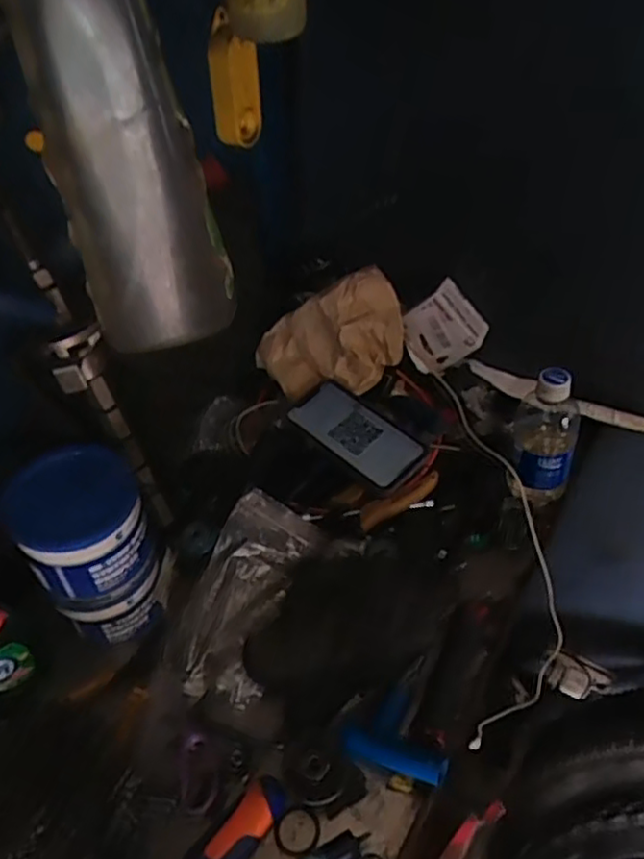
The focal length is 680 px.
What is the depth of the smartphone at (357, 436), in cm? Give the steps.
Opposite edges: (307, 399), (411, 475)
Physical size parallel to the image plane ≈ 13.2 cm
Size in pixels = sqrt((411 - 307)^2 + (475 - 399)^2) = 129 px
Depth = focal length * physical size / size in pixels = 680 * 13.2 / 129 = 69.6 cm
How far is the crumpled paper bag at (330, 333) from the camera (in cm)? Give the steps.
Opposite edges: (278, 385), (399, 301)
Physical size parallel to the image plane ≈ 16.1 cm
Size in pixels = sqrt((399 - 278)^2 + (385 - 301)^2) = 147 px
Depth = focal length * physical size / size in pixels = 680 * 16.1 / 147 = 74.5 cm
